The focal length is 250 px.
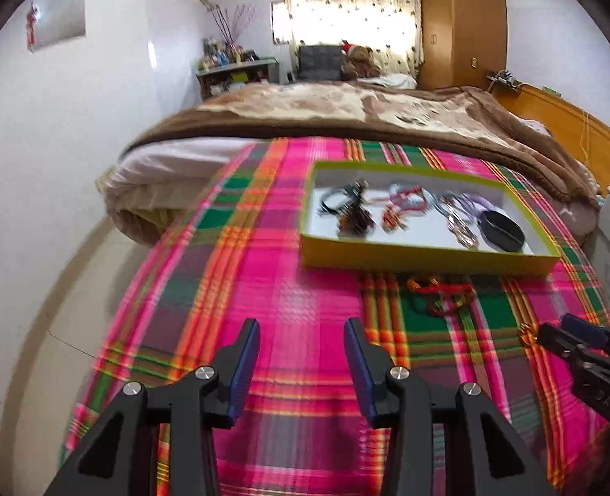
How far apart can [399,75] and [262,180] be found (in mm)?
2488

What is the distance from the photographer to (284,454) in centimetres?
10.4

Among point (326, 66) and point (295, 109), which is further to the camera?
point (326, 66)

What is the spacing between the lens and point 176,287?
0.191m

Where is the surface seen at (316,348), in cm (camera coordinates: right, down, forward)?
(0.8, 6.5, 15.5)

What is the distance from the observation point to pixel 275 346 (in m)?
0.156

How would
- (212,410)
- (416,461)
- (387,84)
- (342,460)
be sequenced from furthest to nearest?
1. (387,84)
2. (342,460)
3. (212,410)
4. (416,461)

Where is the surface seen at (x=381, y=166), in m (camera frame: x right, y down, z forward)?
(0.095, -0.100, 0.289)

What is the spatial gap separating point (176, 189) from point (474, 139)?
979 millimetres

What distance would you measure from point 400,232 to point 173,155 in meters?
0.556

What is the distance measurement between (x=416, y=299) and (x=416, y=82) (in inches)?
109.95

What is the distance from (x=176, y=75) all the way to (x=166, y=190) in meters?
1.775

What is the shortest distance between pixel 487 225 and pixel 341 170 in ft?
0.604

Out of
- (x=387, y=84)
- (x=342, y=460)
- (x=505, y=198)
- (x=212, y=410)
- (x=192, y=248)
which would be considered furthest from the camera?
(x=387, y=84)

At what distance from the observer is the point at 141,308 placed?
0.174m

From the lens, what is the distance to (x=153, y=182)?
1.841ft

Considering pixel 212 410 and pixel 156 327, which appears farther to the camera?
pixel 156 327

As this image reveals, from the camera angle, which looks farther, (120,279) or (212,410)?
(120,279)

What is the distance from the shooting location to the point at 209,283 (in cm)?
19.6

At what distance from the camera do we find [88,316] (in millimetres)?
701

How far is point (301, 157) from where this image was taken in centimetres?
37.5

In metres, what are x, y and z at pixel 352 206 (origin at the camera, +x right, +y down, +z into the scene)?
(0.045, -0.040, 0.237)

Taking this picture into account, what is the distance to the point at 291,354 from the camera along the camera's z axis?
15.2 centimetres
